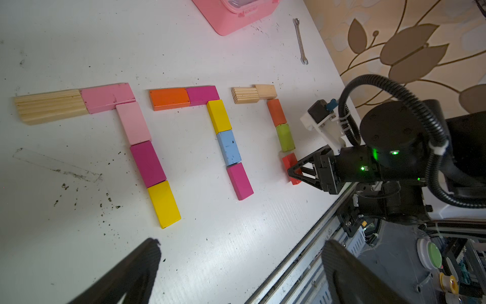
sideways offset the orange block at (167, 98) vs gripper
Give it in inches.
For the orange block at (167, 98): 5 inches to the left.
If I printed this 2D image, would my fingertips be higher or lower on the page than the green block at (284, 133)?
In the 2D image, the fingertips appear lower than the green block at (284, 133).
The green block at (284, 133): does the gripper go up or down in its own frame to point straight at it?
To aim directly at the green block at (284, 133), the end effector must shift, in its own frame, down.
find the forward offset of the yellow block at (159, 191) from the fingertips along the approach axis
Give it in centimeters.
Close to 13 centimeters.
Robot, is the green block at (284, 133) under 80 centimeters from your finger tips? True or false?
True.
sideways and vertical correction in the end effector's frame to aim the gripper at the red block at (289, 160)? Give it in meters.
To center the red block at (289, 160) on the tool axis, the gripper moves 0.11 meters to the right and 0.11 meters down.
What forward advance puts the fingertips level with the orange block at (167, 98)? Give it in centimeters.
About 23 centimeters, forward only.
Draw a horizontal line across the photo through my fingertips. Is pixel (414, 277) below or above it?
Pixel (414, 277) appears below the fingertips in the photo.
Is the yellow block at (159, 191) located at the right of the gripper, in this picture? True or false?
False.
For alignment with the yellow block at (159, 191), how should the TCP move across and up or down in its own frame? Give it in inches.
The in-plane displacement from the gripper axis to the yellow block at (159, 191) amounts to 5 inches to the left and 3 inches down.
